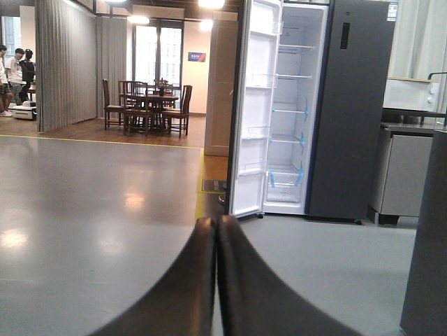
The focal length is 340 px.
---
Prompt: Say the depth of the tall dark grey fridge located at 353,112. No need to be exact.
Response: 260 cm.

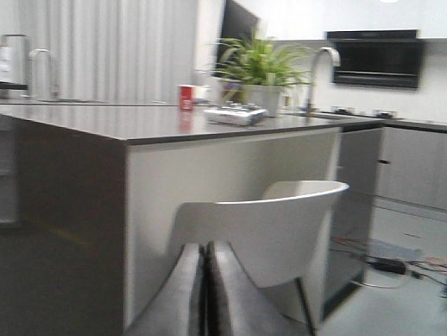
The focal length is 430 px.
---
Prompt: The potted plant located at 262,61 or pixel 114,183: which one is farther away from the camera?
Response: The potted plant located at 262,61.

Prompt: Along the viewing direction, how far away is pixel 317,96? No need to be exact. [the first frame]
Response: 263 cm.

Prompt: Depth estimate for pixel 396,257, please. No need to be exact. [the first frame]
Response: 219 cm.

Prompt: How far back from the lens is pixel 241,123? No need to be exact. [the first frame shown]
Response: 239 cm.

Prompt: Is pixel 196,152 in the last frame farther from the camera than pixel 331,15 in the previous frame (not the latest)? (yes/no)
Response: No.

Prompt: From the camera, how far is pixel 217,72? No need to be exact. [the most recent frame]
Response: 185 cm.

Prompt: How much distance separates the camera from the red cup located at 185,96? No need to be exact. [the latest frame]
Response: 175 cm.

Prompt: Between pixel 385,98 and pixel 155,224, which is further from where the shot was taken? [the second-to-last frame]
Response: Pixel 385,98.

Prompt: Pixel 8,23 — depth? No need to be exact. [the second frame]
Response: 327 cm.

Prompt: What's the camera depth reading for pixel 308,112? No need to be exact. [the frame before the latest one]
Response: 275 cm.

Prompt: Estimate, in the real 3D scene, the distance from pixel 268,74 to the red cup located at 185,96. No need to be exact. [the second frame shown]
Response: 35 cm.

